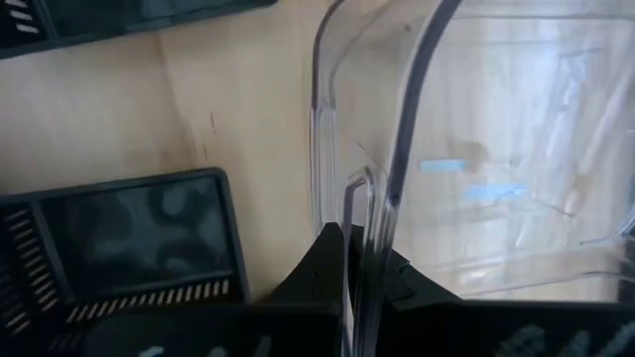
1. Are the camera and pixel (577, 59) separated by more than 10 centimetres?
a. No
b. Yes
b
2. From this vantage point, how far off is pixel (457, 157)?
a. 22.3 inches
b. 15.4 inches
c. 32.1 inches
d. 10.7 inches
d
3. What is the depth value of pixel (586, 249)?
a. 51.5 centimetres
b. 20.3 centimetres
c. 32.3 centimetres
c
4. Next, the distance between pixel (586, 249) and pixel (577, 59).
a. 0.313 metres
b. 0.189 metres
b
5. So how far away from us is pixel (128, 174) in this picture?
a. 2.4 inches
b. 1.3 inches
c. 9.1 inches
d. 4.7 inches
c
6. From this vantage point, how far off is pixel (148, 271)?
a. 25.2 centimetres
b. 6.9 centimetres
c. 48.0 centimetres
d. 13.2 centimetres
a
